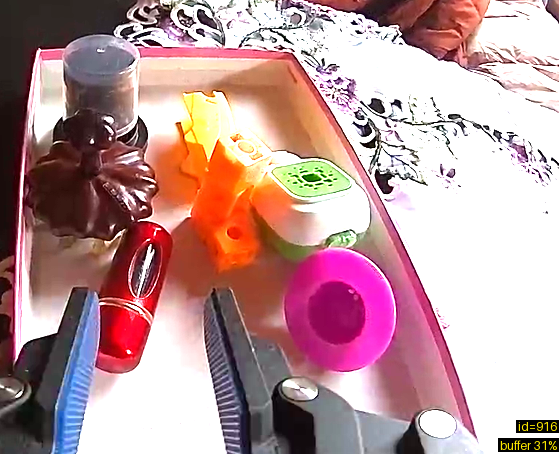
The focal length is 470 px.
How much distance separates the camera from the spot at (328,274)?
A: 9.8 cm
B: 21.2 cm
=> B
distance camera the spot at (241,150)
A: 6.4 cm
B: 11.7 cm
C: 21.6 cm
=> C
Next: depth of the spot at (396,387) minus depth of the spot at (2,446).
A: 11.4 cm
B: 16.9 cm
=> B
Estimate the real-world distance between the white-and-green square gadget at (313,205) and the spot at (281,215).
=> 1.6 cm
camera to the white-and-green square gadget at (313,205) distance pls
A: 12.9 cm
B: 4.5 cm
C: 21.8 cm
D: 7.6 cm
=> C
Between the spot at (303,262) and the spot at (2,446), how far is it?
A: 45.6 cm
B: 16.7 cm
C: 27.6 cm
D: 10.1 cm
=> B
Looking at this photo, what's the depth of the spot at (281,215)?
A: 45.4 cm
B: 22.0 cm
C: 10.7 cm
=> B
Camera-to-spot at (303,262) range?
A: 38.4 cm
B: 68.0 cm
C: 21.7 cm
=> C
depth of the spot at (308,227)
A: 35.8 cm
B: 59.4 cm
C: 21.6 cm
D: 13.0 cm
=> C
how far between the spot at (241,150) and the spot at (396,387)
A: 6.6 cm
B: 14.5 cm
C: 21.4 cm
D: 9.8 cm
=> B
